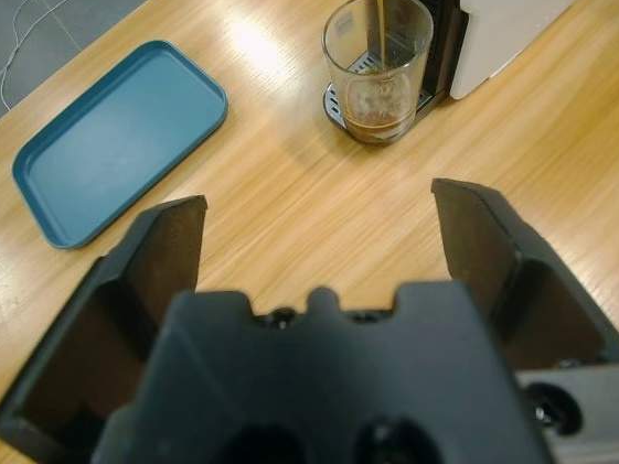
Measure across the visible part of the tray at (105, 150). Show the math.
Actual size ≈ 24.3 cm
Edge pixels: (33, 213), (198, 67)
Size in the image = √((198 − 33)² + (213 − 67)²) = 220 px
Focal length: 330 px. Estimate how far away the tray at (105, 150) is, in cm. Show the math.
Distance = focal length × actual size ÷ size in the image = 330 × 24.3 ÷ 220 = 36.5 cm
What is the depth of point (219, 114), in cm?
35.4
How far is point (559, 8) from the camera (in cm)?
30.0
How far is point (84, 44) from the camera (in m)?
1.654
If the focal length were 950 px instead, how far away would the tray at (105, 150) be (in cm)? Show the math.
Distance = focal length × actual size ÷ size in the image = 950 × 24.3 ÷ 220 = 104.9 cm
